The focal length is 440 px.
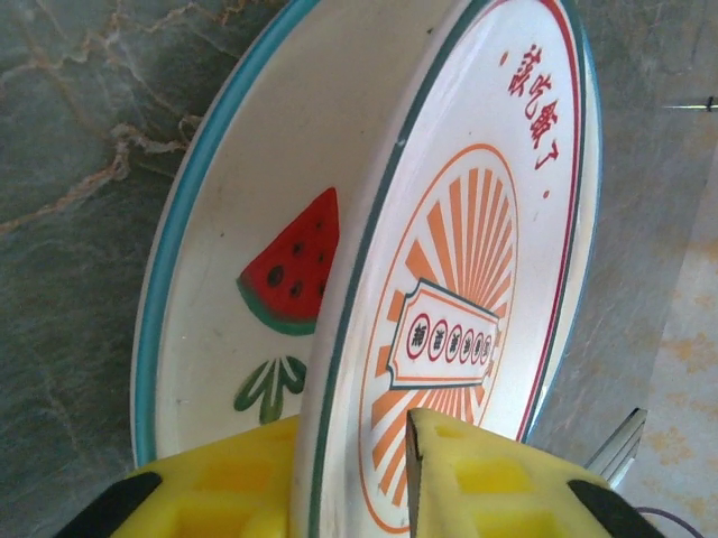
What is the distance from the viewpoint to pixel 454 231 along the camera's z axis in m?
0.120

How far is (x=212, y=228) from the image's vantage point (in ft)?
0.277

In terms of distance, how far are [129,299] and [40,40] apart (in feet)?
0.147

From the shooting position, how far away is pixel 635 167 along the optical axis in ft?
0.998

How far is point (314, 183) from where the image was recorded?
0.322ft

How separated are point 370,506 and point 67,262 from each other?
3.20 inches

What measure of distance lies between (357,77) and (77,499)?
0.348 ft

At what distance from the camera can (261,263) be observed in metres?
0.094

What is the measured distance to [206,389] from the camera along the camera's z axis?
0.091 m

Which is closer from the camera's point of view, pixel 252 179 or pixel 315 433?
pixel 315 433

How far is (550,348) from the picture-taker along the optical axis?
20.2cm

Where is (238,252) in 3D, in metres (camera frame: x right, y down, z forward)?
(-0.023, -0.004, 0.089)

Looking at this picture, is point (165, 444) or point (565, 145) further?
point (565, 145)

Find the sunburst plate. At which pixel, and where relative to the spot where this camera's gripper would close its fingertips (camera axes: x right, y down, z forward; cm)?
(471, 280), offset (3.5, -3.1, 4.3)

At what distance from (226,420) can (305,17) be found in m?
0.087

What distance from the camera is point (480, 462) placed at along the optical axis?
0.071 m

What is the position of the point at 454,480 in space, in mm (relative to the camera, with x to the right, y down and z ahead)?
(15, 31, 64)

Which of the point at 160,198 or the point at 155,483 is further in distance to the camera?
the point at 160,198
